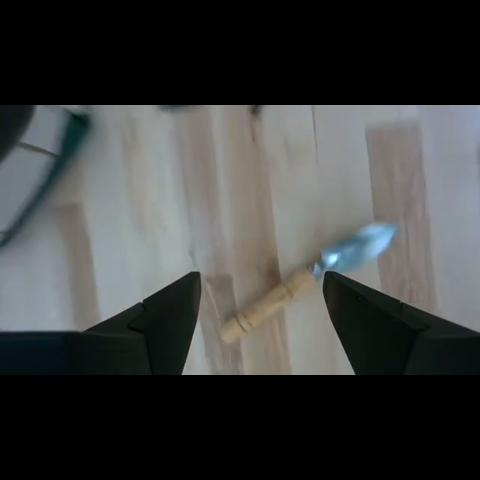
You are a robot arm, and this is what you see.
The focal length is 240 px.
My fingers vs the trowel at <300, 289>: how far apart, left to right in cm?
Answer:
The left-right offset of the trowel at <300, 289> with respect to the end effector is 4.5 cm to the right.
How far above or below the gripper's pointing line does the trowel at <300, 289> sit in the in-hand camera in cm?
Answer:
For the arm to point straight at the trowel at <300, 289>, its up/down shift in the gripper's own frame is 6.5 cm down.
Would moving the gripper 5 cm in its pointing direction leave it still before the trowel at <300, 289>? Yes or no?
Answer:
yes
